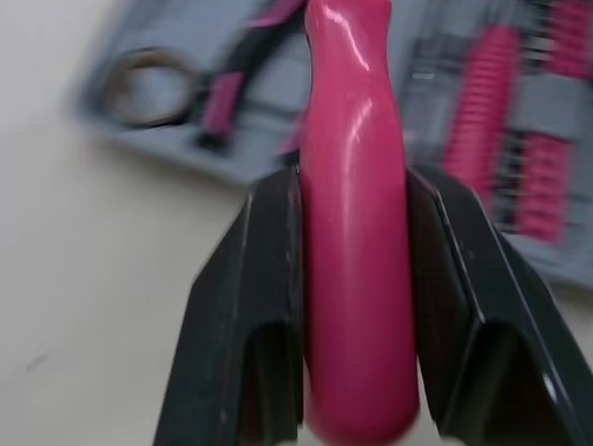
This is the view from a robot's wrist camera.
[INFO] est. distance the pink screwdriver at 357,216 to point 587,198: 6.6 inches.
[INFO] est. distance point 377,280 to point 494,262: 0.7 inches.
[INFO] est. distance point 380,128 to point 590,105: 7.1 inches.
[INFO] est. distance point 384,116 to point 572,217: 5.9 inches.
